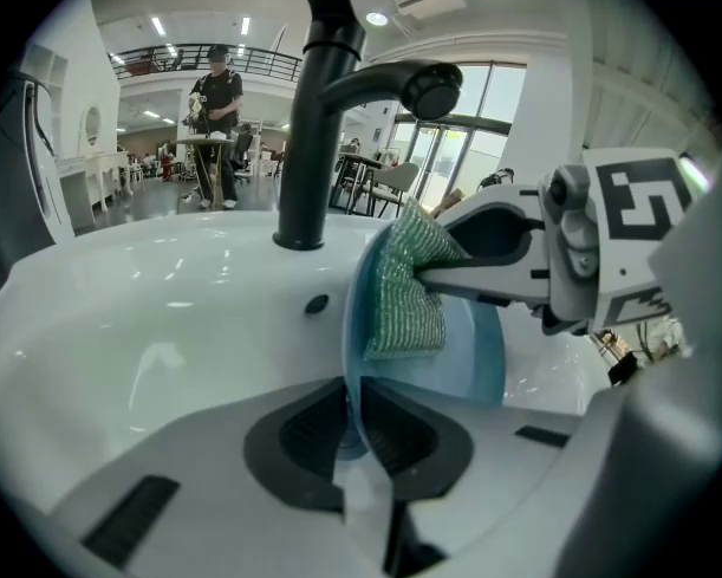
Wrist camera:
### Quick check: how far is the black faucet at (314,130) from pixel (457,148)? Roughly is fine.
approx 483 cm

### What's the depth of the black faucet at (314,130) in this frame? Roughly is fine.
Close to 10 cm.

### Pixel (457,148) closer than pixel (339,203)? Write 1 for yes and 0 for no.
0

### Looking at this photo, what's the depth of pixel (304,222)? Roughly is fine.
Maybe 13 cm.

